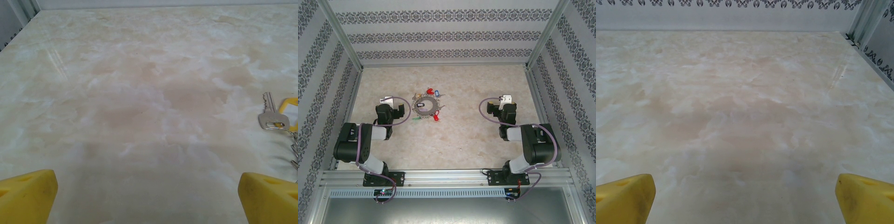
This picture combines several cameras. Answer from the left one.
To center the gripper on the key at pixel [268, 116], go left or right?
Options: left | right
right
How far back from the lens is the key at pixel [268, 116]?
Options: 0.374 metres | 0.184 metres
0.184 metres
